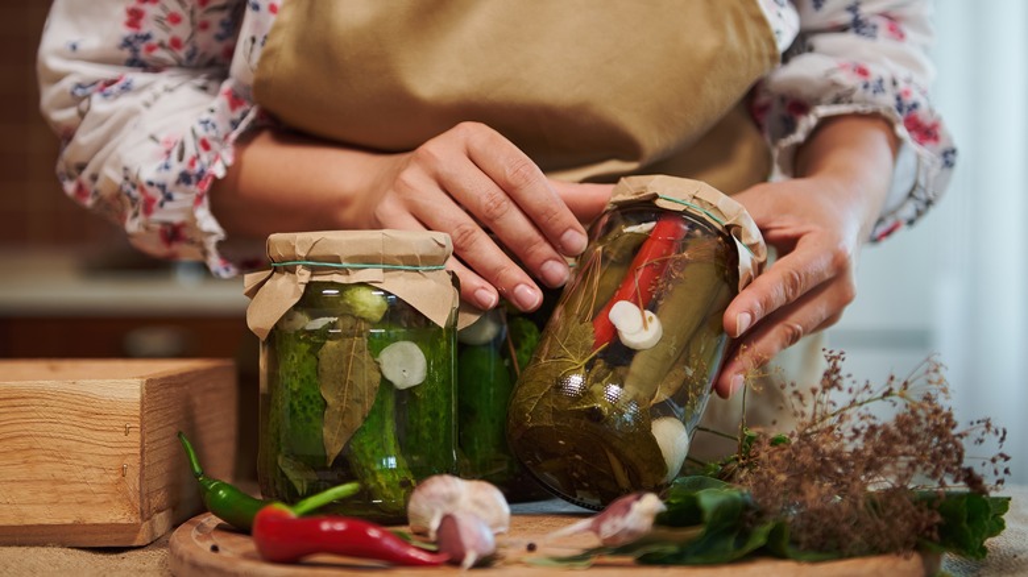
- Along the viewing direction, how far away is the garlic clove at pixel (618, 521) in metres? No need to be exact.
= 0.78
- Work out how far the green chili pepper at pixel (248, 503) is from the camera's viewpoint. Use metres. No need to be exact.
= 0.84
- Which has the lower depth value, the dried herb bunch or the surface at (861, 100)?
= dried herb bunch
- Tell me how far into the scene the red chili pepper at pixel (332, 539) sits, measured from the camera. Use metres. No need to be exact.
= 0.76
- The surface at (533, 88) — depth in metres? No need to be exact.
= 0.95
